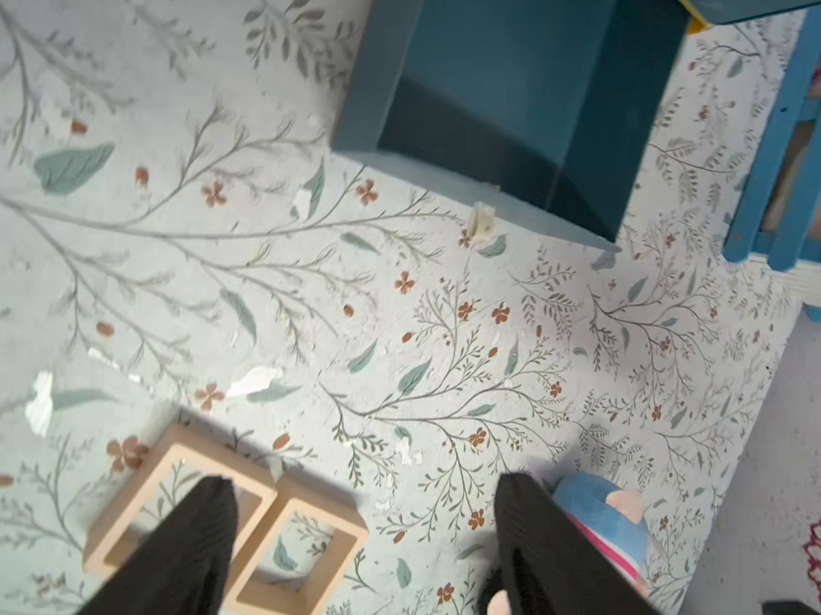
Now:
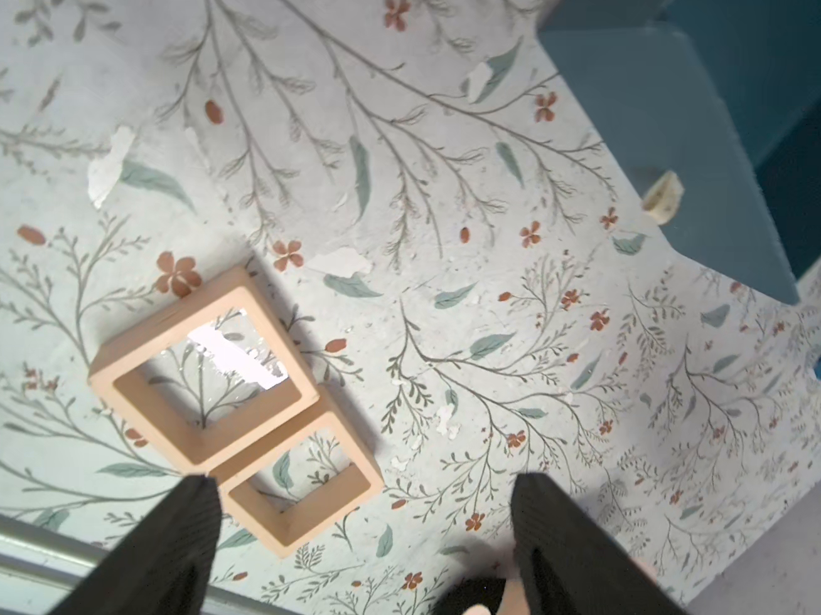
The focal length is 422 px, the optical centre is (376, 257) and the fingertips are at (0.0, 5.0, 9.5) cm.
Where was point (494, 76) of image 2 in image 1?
[314, 193]
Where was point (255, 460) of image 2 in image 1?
[247, 563]
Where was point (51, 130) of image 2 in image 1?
out of view
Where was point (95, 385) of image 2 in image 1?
[91, 567]
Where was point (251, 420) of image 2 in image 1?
[231, 534]
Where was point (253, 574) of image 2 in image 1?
out of view
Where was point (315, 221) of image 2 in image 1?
[220, 361]
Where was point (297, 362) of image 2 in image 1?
[247, 474]
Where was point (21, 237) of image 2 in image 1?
out of view
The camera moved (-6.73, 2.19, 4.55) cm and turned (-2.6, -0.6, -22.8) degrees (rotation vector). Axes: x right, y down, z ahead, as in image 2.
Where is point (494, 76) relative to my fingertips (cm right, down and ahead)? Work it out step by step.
Match in image 1: (314, 193)
Lens distortion: small
Without the rotation = (314, 193) rotated by (2.6, 0.6, 22.8) degrees = (351, 155)
Shift in x = 351 - 494 = -143 px
Pixels from centre = 351 - 376 = -25 px
Depth = (focal length × move right - pixels from centre × move ahead) / shift = (422 × (-6.73) - (-25) × 4.55) / (-143) = (-2840.06 - (-113.75)) / (-143) = -2726.31 / (-143) = 19.1 cm
Right of the camera ≈ 5.4 cm
Down from the camera ≈ -7.7 cm
Offset = (right, down, depth) - fingertips = (5.4, -7.7, 19.1) - (0.0, 5.0, 9.5) = (5.4, -12.7, 9.6) cm
Between the fingers? no
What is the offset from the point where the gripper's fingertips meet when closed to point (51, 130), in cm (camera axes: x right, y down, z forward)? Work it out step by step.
Match in image 1: out of view, so can't triangulate
Depth ≈ 14.3 cm
Right of the camera ≈ -11.0 cm
Down from the camera ≈ -4.1 cm
Offset = (right, down, depth) - fingertips = (-11.0, -4.1, 14.3) - (0.0, 5.0, 9.5) = (-11.0, -9.1, 4.8) cm
Between the fingers? no
